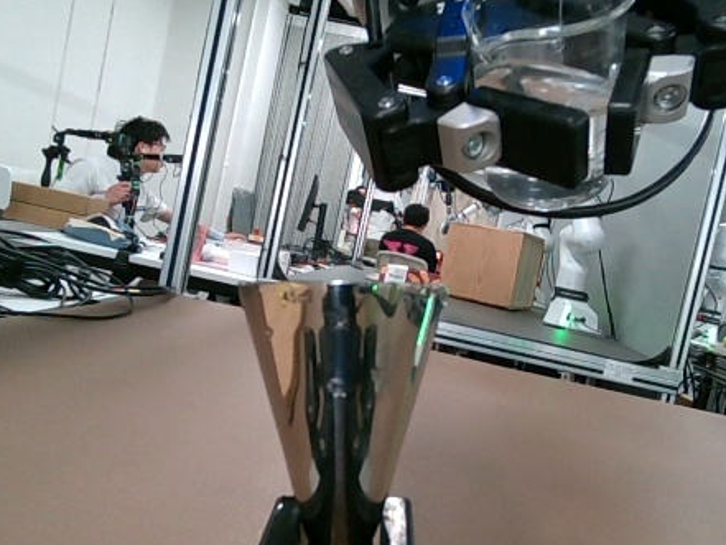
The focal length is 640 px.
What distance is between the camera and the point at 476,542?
40.3 centimetres

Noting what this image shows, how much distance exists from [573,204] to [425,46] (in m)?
0.09

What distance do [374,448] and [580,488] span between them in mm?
493

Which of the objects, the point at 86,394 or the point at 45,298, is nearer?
the point at 86,394

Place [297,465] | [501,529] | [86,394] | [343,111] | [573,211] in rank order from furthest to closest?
[86,394] > [501,529] > [573,211] > [343,111] > [297,465]

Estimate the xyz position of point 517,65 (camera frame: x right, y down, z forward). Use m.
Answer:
(0.054, -0.072, 0.221)

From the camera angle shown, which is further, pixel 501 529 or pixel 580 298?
pixel 580 298

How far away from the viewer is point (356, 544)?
0.422ft

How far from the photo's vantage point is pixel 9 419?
0.45 m

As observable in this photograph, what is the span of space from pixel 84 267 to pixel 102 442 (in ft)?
2.38

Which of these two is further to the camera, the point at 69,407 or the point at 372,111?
the point at 69,407

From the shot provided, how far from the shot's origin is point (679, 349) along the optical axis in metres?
1.71

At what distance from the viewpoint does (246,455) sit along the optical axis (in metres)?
0.47

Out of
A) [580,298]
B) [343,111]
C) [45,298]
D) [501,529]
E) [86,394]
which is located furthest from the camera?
[580,298]

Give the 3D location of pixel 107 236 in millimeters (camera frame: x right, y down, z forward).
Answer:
(-752, -106, 1908)

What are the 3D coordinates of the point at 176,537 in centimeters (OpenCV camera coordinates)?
(-9.9, 14.1, 33.6)

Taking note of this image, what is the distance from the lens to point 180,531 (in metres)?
0.34

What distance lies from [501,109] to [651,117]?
57 mm

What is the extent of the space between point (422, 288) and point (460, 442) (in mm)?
536

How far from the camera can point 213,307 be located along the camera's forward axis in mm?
1143

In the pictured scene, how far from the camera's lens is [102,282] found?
1.08 metres

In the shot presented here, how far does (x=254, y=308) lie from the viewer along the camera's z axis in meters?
0.12

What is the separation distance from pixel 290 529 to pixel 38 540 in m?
0.23
